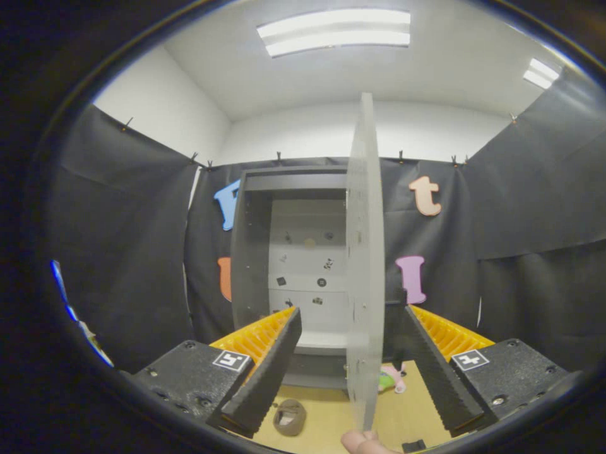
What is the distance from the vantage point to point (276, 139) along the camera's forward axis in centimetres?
186.7

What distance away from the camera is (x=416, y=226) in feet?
3.186

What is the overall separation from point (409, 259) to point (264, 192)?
0.804m

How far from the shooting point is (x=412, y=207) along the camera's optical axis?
1.000 metres

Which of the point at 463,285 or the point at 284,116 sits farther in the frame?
the point at 284,116

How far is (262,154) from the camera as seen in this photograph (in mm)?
1849

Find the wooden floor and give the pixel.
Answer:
(330, 416)

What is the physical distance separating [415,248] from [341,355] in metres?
0.723

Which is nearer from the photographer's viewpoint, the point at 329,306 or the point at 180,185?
the point at 329,306

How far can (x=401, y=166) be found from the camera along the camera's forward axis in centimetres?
108.7

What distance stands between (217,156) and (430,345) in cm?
240.6

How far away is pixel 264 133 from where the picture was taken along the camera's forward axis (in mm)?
1939

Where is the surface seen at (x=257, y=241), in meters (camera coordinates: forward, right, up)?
(0.775, -0.180, -0.061)

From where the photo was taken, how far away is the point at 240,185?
2.134 feet

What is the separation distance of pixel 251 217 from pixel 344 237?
0.381 m

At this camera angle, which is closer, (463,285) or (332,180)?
(332,180)

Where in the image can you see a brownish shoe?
[290,417]

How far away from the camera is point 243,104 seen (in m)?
1.905

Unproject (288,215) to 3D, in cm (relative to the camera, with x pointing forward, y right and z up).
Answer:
(89.6, -6.7, 5.5)

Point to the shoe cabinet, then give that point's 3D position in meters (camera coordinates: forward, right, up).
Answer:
(289, 252), at (0.854, -0.060, -0.122)
